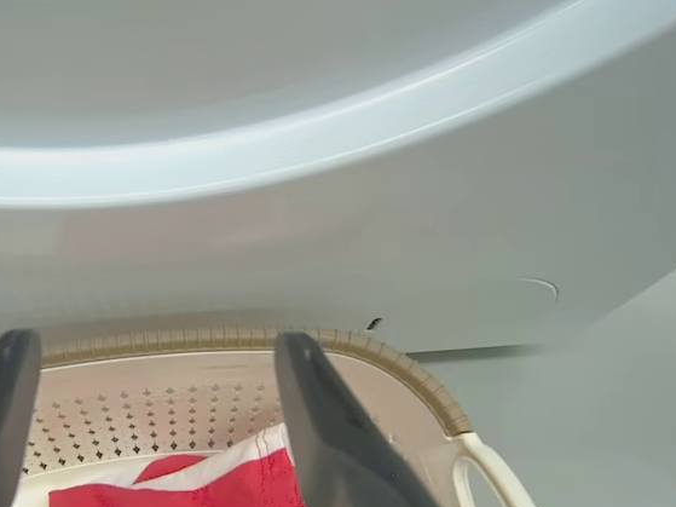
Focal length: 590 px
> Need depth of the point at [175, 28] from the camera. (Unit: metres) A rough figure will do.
0.18 m.
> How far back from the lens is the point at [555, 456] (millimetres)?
482 mm.
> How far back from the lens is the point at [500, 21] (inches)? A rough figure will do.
8 in.
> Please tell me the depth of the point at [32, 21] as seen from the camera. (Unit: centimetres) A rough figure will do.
17 cm.
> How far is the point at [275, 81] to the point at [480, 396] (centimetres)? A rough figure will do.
35 cm.
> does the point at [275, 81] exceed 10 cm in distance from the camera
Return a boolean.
True
